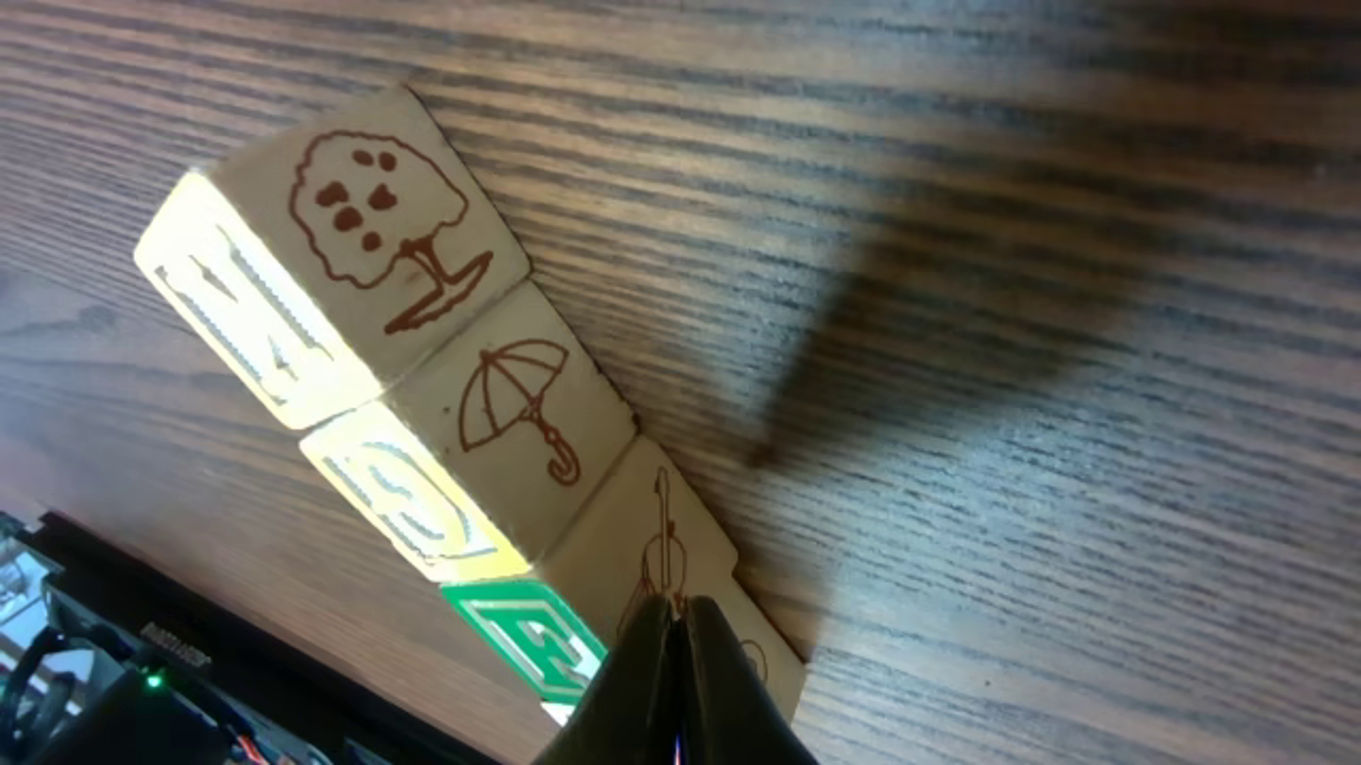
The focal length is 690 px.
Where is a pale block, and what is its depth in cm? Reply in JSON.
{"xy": [328, 251], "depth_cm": 7.7}
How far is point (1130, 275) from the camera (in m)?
0.06
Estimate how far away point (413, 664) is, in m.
0.25
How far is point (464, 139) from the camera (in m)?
0.09
